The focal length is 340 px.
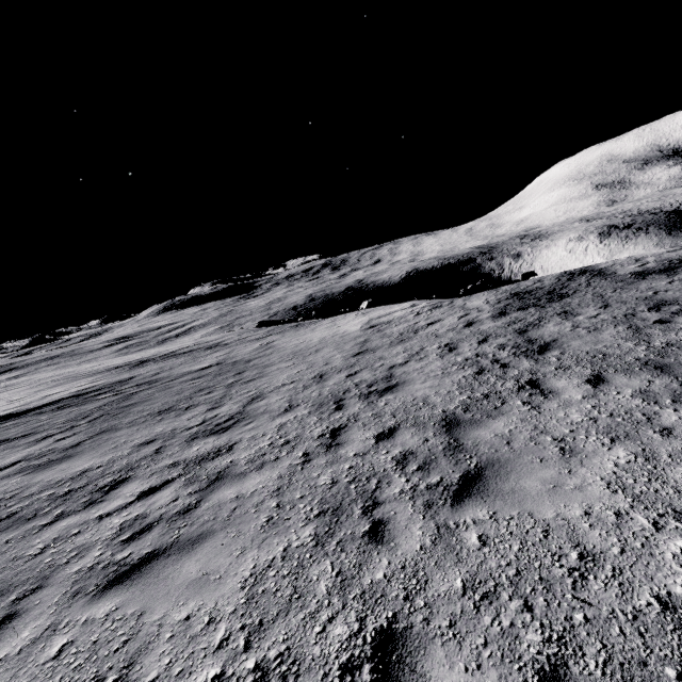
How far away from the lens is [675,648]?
7.52 ft

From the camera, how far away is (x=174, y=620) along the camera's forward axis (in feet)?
10.6

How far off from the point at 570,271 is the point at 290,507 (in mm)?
19954

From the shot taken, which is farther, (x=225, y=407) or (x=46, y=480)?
(x=225, y=407)

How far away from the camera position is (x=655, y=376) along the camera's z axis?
20.0 feet

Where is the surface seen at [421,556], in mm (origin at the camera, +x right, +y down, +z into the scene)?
(809, 2169, 3428)

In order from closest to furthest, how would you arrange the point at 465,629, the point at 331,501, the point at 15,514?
the point at 465,629
the point at 331,501
the point at 15,514

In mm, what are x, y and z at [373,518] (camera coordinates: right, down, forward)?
(392, 2138, 4109)

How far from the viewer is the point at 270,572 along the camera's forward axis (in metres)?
3.59

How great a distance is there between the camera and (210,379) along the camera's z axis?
1351cm

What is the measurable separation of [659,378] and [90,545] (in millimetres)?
9352

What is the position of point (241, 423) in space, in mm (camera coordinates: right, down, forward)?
(-2401, 1990, 8219)

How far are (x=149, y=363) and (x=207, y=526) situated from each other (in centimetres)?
1956

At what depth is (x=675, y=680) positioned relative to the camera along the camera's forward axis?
213 centimetres

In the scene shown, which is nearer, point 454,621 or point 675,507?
point 454,621

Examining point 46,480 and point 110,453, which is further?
point 110,453

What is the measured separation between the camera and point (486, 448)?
5145mm

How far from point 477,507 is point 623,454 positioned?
2134mm

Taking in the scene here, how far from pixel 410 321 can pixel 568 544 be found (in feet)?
42.9

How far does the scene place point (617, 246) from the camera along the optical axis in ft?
245

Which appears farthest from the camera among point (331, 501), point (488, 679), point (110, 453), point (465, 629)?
point (110, 453)

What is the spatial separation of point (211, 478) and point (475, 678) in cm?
466

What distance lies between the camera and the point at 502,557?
3240 millimetres
